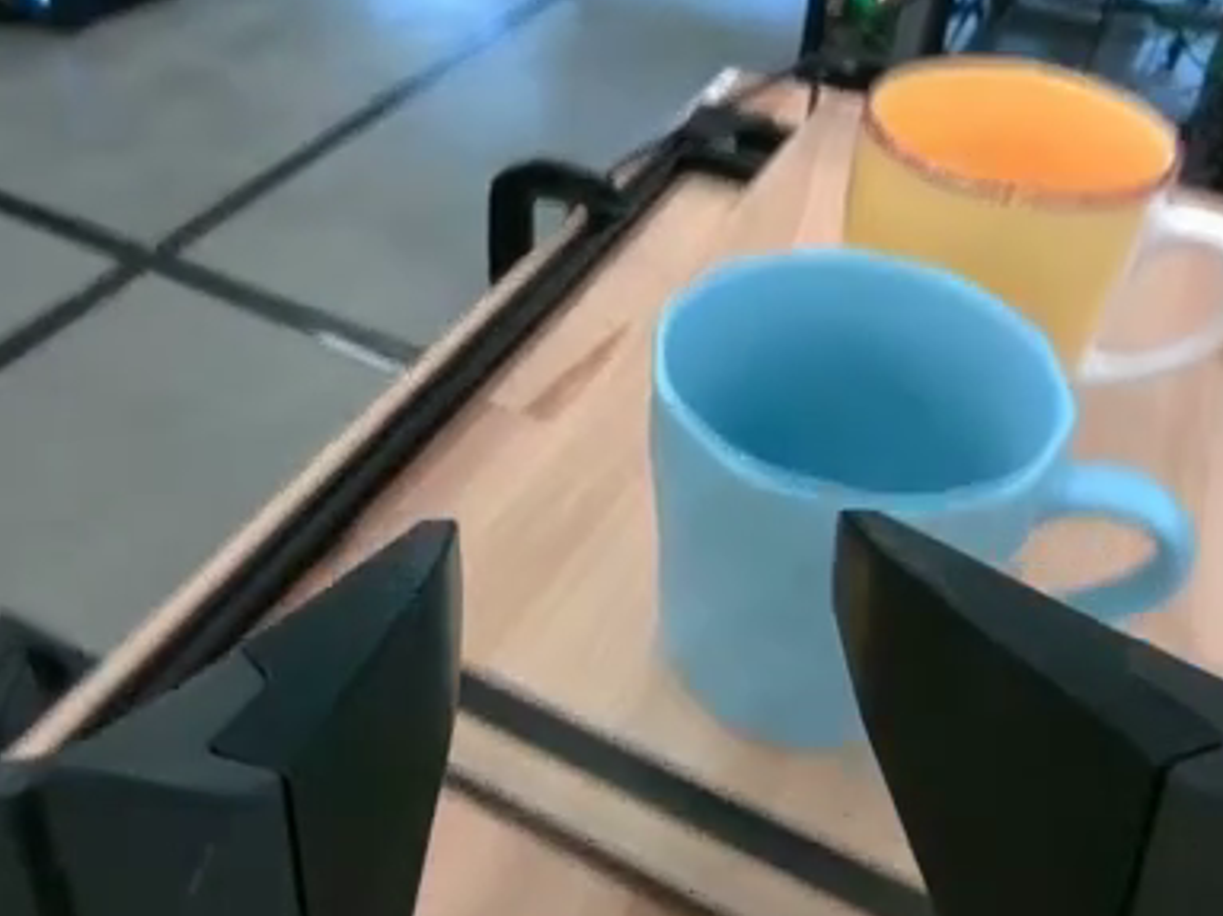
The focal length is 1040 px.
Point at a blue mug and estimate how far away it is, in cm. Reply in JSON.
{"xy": [866, 390], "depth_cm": 25.6}
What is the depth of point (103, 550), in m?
1.575
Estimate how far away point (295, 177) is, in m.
2.454
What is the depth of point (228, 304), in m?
2.058
